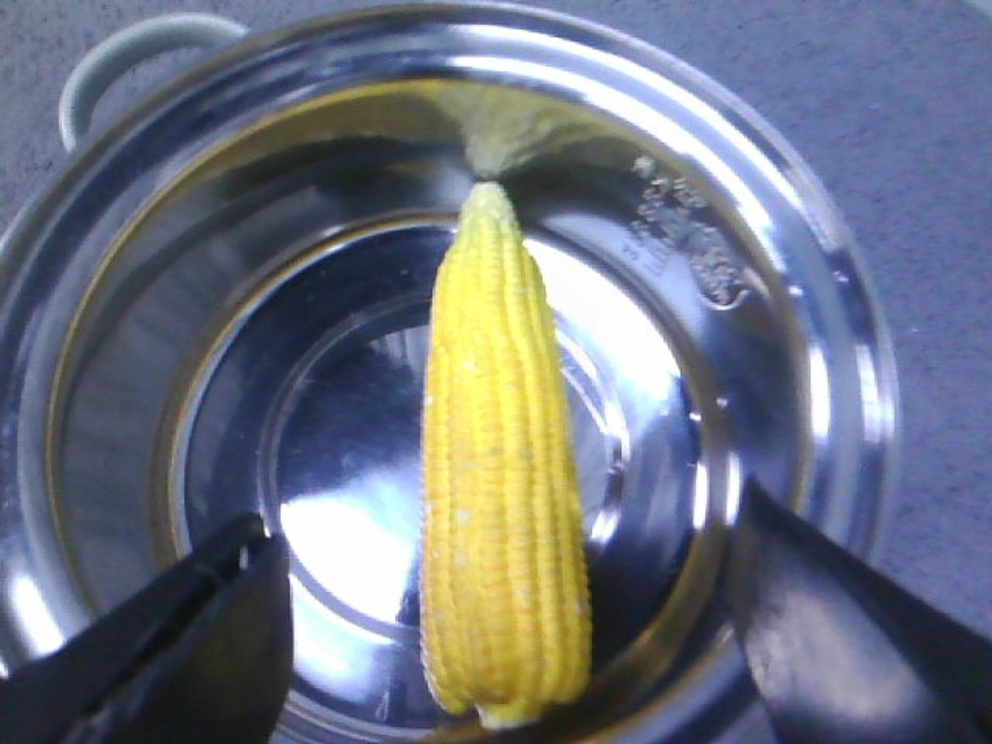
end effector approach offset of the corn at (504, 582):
0.08m
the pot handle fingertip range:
0.21m
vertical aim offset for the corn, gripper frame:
0.06m down
